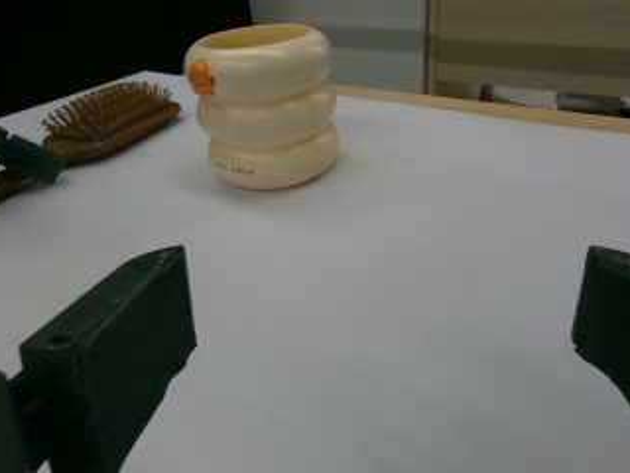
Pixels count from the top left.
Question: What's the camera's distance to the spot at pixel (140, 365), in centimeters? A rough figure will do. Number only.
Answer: 7

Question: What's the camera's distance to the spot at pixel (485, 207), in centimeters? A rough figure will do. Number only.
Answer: 27

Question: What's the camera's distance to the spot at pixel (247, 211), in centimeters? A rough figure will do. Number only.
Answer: 30

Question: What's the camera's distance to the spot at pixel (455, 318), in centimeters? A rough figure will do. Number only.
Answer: 20

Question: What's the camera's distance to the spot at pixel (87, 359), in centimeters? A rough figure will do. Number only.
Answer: 6

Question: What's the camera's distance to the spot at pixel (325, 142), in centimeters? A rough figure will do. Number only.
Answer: 32

